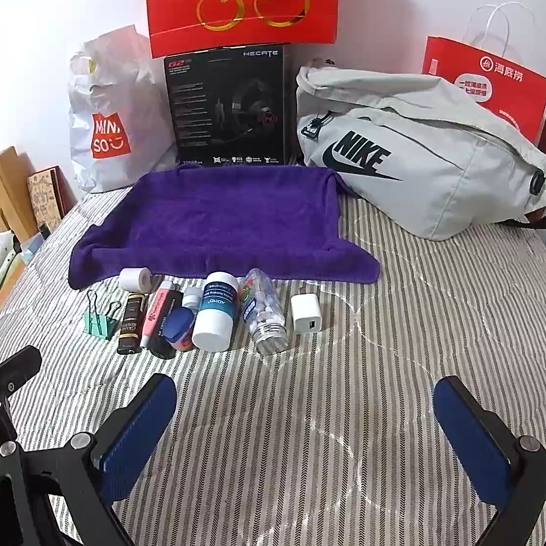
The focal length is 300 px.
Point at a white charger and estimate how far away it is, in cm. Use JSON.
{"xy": [305, 309], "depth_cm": 28.3}
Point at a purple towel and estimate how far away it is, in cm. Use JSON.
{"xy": [188, 220], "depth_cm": 40.9}
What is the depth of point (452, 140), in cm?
30.0
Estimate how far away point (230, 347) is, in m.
0.282
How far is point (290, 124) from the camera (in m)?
0.481
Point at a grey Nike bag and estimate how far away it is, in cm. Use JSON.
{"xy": [442, 165], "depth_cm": 31.2}
